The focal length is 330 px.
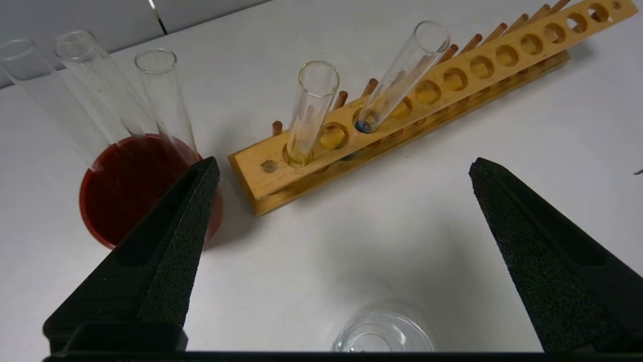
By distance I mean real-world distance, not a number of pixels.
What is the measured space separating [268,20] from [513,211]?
0.344 meters

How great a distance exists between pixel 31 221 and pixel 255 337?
21.9 centimetres

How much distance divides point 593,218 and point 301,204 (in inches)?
12.56

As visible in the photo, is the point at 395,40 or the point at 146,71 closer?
the point at 146,71

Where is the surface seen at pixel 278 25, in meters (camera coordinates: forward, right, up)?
(0.361, -0.045, 0.171)

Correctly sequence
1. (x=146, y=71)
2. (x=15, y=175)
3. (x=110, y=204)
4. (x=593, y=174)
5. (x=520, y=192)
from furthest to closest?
1. (x=593, y=174)
2. (x=15, y=175)
3. (x=110, y=204)
4. (x=146, y=71)
5. (x=520, y=192)

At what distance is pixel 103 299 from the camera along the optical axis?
6.7cm

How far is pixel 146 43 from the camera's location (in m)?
0.335

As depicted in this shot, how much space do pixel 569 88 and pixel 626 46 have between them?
121mm

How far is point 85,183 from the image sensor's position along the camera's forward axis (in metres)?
0.208

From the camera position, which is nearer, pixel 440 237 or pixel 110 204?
pixel 110 204

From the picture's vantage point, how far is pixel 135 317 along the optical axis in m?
0.065

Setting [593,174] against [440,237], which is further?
[593,174]

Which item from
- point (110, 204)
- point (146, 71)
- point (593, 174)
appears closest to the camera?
point (146, 71)

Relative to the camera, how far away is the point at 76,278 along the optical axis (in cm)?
27.2

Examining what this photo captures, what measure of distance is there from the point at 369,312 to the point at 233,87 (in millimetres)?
258

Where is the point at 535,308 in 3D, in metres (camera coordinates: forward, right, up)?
(0.085, 0.058, -0.035)

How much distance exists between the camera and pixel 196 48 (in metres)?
0.341

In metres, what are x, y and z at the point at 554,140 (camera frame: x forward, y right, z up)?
(0.372, 0.273, 0.044)

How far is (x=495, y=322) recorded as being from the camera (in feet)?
1.005

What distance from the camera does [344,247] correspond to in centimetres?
30.8

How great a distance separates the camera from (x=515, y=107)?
14.83 inches

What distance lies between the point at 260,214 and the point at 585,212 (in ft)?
1.146
